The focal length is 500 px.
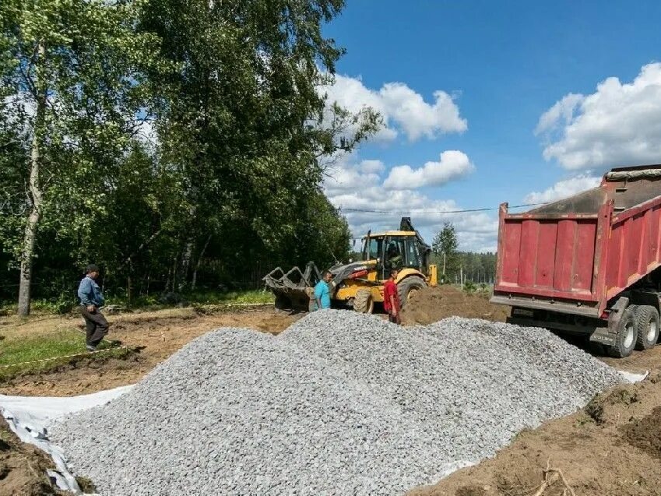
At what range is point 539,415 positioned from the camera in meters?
5.49

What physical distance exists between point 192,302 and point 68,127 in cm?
696

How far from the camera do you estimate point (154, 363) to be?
27.4ft

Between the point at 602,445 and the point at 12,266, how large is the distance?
13.5 meters

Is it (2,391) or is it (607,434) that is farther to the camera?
(2,391)

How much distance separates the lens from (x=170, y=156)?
14863 mm

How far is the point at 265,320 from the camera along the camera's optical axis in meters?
12.8

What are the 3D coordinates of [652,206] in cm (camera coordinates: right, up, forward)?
(564, 72, 856)

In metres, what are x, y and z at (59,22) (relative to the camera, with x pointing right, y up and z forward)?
(-6.45, 5.38, 12.24)

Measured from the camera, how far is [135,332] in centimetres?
1116

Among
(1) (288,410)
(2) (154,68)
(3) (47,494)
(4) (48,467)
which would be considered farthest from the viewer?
(2) (154,68)

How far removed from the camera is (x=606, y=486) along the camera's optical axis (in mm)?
3664

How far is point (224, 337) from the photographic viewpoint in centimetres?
616

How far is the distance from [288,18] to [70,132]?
9.80 meters

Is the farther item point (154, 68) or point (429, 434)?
point (154, 68)

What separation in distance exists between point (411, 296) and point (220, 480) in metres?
9.03

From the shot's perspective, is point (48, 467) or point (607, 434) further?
point (607, 434)

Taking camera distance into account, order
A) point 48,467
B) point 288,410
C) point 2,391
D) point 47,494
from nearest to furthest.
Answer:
1. point 47,494
2. point 48,467
3. point 288,410
4. point 2,391

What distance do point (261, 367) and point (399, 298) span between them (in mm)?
7240

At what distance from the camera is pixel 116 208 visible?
15.6m

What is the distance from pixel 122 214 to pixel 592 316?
549 inches

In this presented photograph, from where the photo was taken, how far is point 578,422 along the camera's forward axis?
533 centimetres

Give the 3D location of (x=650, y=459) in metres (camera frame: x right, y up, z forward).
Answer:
(2.66, -1.76, 4.06)
